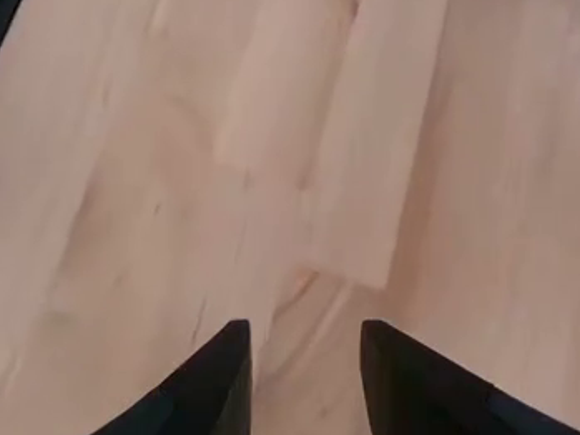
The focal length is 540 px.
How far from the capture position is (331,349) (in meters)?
0.229

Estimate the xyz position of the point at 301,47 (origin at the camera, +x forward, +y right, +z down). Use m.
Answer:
(0.265, 0.005, -0.082)

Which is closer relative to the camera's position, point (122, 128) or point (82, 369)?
point (82, 369)

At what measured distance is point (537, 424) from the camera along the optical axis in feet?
0.211

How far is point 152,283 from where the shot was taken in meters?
0.220

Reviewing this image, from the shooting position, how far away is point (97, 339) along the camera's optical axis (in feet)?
0.687

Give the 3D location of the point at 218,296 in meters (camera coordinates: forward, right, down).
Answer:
(0.225, -0.030, 0.033)

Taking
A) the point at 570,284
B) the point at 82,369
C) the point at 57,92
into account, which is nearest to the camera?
the point at 82,369

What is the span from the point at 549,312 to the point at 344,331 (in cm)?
10.1

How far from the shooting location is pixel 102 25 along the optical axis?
0.246 m

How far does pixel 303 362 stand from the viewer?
0.225 m

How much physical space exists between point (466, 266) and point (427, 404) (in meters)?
0.191

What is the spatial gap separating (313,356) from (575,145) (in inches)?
6.96

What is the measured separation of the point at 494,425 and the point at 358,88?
0.723 ft

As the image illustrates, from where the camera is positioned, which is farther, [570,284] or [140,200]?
[570,284]

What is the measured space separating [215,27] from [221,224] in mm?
97

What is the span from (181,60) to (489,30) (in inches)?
6.37

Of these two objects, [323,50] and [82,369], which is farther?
[323,50]

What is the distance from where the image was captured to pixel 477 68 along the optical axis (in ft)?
0.931

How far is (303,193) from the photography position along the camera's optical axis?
246mm

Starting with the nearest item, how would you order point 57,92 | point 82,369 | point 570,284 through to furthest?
point 82,369 < point 57,92 < point 570,284

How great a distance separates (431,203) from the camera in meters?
0.258

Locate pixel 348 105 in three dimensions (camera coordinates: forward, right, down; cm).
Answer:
(26.2, 2.7, -5.3)
